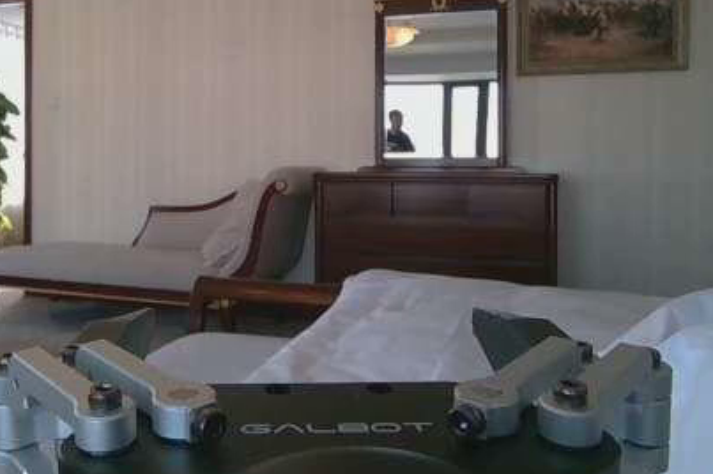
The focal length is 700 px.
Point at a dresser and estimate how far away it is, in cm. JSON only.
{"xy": [469, 223], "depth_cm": 325.7}
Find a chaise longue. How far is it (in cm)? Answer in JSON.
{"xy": [245, 234], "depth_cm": 340.2}
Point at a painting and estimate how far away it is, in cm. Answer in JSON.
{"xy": [611, 11], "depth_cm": 347.6}
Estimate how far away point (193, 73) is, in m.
4.244
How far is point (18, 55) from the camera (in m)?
4.963
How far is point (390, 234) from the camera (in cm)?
338.0
